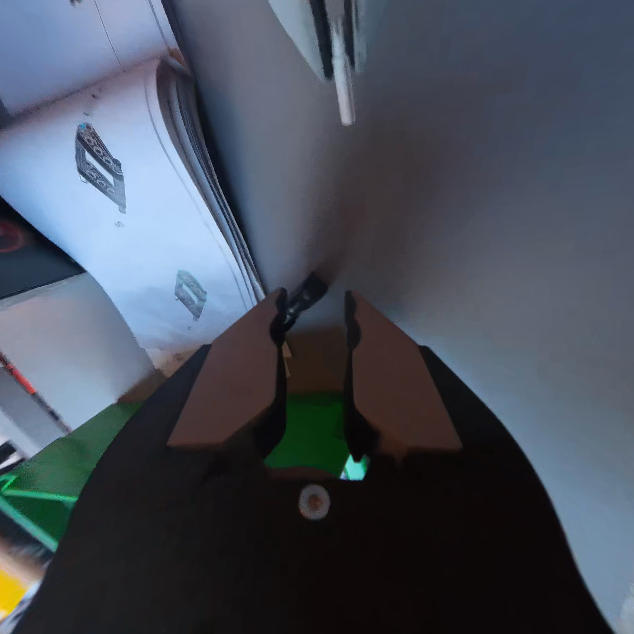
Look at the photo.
sensor-to-point (x=376, y=259) distance: 0.158 m
est. distance point (x=376, y=259) to point (x=314, y=508): 0.133 m
depth of point (x=454, y=141): 0.125 m
less depth (point (x=314, y=508) vs point (x=596, y=124)): point (x=314, y=508)
